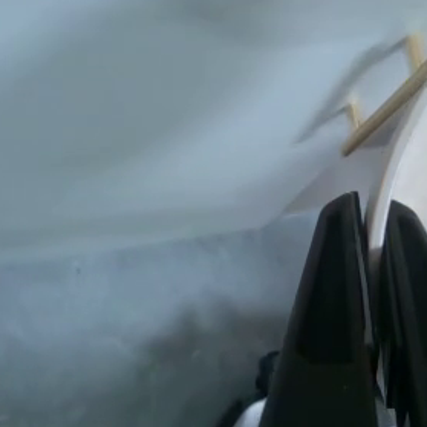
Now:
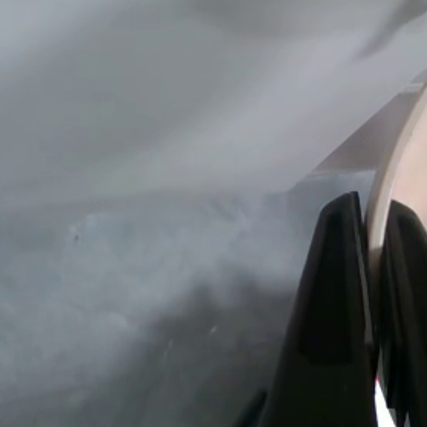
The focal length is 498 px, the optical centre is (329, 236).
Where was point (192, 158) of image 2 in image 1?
[177, 211]
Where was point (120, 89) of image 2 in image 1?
[125, 177]
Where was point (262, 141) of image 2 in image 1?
[233, 198]
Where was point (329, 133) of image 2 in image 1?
[288, 190]
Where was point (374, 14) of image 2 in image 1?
[297, 130]
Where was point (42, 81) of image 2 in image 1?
[74, 177]
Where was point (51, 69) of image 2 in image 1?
[82, 171]
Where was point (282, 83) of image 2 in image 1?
[241, 166]
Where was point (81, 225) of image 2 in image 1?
[83, 260]
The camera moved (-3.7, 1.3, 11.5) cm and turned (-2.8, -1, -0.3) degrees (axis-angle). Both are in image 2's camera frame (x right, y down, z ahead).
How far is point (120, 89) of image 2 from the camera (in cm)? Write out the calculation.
Same point in image 1: (125, 177)
Lens distortion: small
Without the rotation = (125, 177) rotated by (2.8, 1, 0.3) degrees = (134, 152)
Disparity in y = 152 - 89 = 63 px
Pixels from centre = 152 - 236 = -84 px
Depth = (focal length * move down - pixels from centre * move ahead) / disparity = (498 * 1.3 - (-84) * 11.5) / 63 = (647.4 - (-966)) / 63 = 1613.4 / 63 = 25.6 cm
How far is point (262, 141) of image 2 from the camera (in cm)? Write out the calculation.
Same point in image 1: (233, 198)
Lens distortion: small
Without the rotation = (233, 198) rotated by (2.8, 1, 0.3) degrees = (242, 173)
Disparity in y = 173 - 141 = 32 px
Pixels from centre = 173 - 236 = -63 px
Depth = (focal length * move down - pixels from centre * move ahead) / disparity = (498 * 1.3 - (-63) * 11.5) / 32 = (647.4 - (-724.5)) / 32 = 1371.9 / 32 = 42.9 cm
